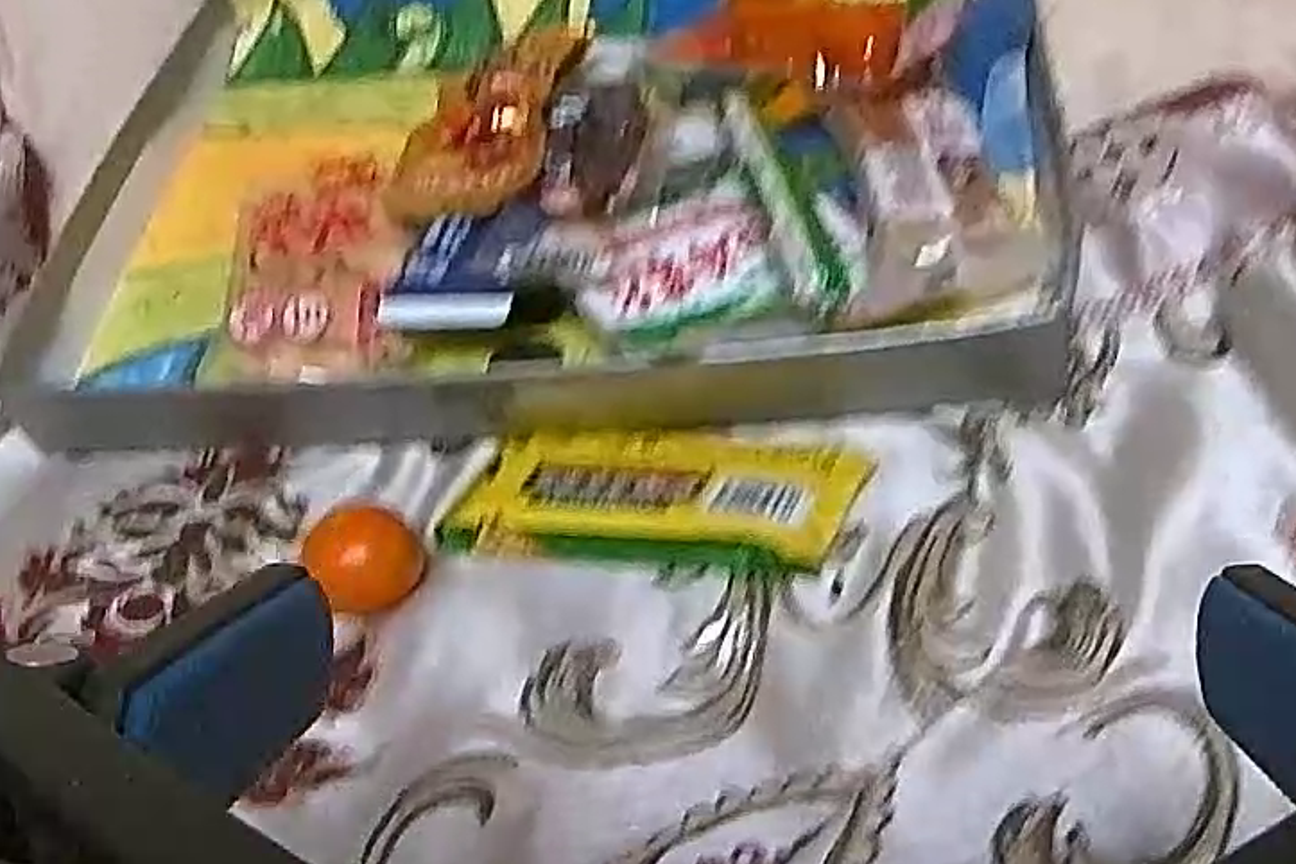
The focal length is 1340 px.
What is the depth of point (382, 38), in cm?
56.6
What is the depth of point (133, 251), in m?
0.49
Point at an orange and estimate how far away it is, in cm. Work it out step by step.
Position in the image: (366, 558)
Endpoints: (332, 509), (396, 603)
Span in pixels = √((396 − 332)² + (603 − 509)²) = 114 px
Real span ≈ 3.1 cm
Depth = focal length × real span / span in pixels = 1340 × 3.1 / 114 = 36.4 cm
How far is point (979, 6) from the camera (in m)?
0.49
